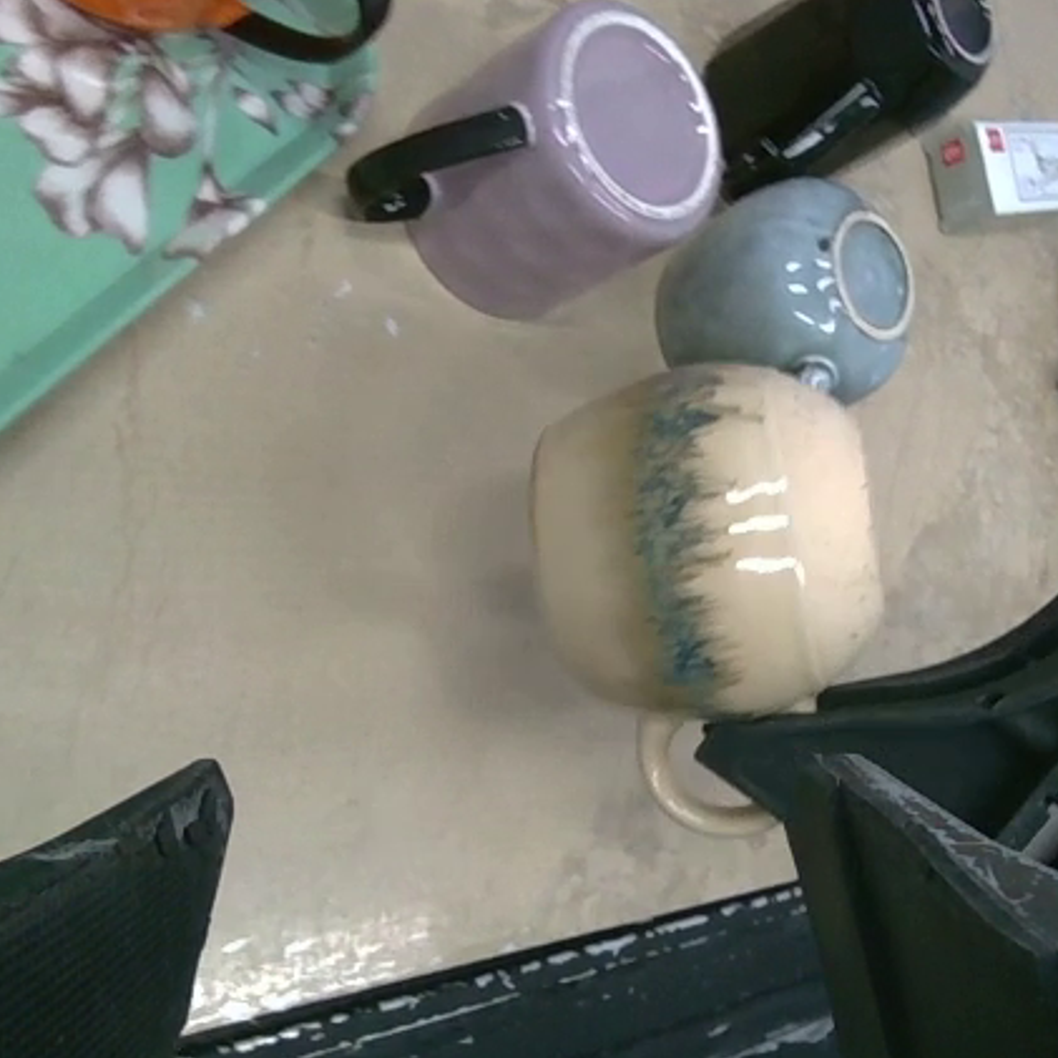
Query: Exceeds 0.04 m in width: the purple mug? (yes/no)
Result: Yes.
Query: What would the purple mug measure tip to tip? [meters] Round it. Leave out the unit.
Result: 0.12
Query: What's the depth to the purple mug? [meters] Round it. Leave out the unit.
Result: 0.34
